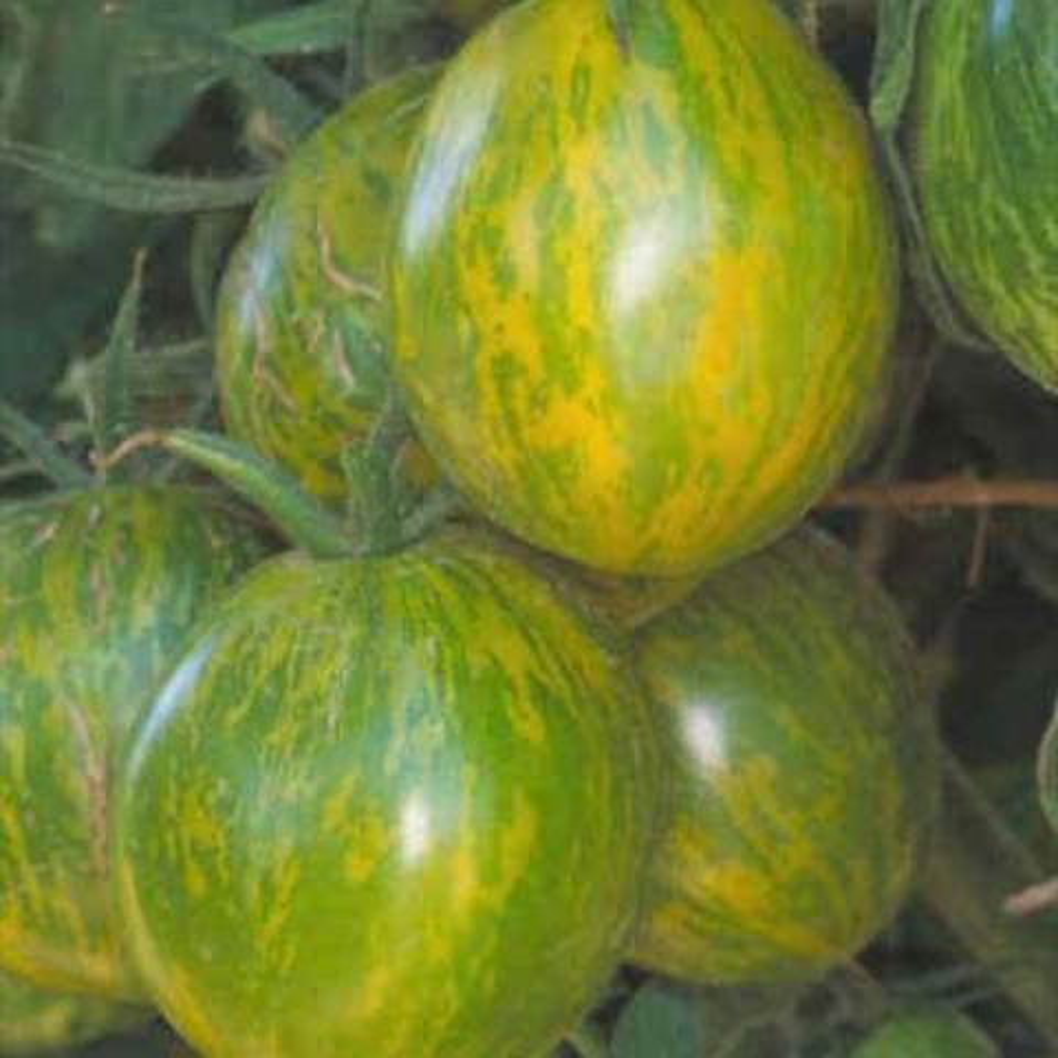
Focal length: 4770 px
How long is the large tomato @ 785,768 in actual size in centimetres? No need to be exact. Just the number.

5

How long is the green sepal @ 120,369 in reality in centimetres? No need to be exact. Just the number.

2

Can you estimate how far the large tomato @ 785,768 is from the green sepal @ 120,369 in centimetres? No need to be exact. Just the number.

9

